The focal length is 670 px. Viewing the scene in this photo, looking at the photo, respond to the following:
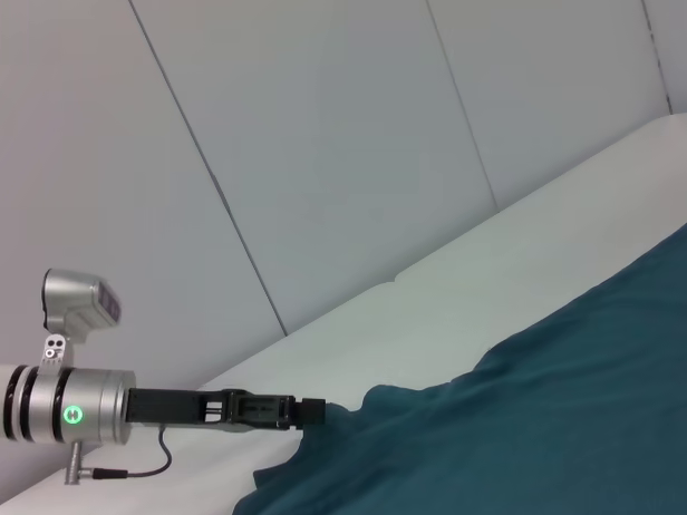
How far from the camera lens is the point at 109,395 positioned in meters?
0.477

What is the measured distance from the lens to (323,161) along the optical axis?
2.972ft

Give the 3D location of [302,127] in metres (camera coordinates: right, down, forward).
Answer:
(-0.053, -0.170, 0.889)

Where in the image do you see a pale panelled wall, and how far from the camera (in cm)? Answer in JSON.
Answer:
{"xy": [326, 162], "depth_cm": 90.8}

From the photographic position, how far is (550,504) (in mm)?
399

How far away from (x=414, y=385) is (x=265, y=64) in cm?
46.4

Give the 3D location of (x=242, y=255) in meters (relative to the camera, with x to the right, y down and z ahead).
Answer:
(-0.130, -0.002, 0.875)

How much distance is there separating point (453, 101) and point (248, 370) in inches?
18.90

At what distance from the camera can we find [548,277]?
722 millimetres

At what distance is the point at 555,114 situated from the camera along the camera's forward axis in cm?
105.7

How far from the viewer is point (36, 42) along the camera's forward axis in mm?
750

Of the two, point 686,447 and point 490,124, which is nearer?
point 686,447

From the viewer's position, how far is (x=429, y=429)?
1.684 ft

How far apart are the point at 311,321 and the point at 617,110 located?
24.19 inches

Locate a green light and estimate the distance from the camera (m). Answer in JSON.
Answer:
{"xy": [74, 414], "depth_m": 0.470}

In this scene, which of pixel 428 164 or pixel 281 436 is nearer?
pixel 281 436

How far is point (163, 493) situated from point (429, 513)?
29.5 centimetres

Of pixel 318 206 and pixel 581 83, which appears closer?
pixel 318 206

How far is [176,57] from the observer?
32.04 inches

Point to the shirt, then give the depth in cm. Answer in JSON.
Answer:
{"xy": [548, 428], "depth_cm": 46.5}
